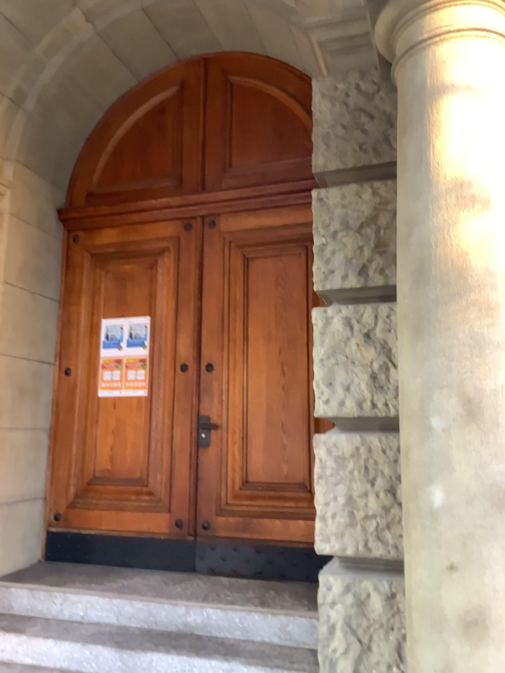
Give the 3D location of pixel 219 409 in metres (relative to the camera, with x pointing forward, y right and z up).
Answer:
(4.24, -0.23, -0.52)

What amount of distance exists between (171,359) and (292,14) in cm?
254

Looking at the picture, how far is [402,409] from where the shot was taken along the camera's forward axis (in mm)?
1701

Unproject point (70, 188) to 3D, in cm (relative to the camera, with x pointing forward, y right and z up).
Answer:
(495, -151, 124)

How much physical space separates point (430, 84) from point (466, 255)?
0.55 meters

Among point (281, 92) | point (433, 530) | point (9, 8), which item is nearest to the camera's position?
point (433, 530)

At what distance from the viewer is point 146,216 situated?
461cm

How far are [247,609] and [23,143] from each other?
3.55 meters

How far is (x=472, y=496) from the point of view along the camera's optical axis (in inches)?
59.7

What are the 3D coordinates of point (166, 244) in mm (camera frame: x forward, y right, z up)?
(4597, -666, 714)

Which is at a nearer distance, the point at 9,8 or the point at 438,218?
the point at 438,218

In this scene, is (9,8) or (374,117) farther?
(9,8)

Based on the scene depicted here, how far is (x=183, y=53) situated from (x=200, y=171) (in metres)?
1.02

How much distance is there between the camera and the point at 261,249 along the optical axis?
14.2 feet

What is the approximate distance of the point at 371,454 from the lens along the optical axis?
2233mm

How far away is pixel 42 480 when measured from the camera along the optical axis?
14.9 feet

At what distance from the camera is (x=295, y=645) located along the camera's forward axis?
3059 millimetres

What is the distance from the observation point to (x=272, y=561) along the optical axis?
391 centimetres

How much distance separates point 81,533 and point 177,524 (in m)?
0.73

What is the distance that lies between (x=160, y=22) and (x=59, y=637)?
4.06 meters

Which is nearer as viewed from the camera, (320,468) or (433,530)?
(433,530)

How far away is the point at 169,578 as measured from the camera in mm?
3902

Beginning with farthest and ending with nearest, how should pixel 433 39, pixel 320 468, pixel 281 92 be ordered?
pixel 281 92 > pixel 320 468 > pixel 433 39
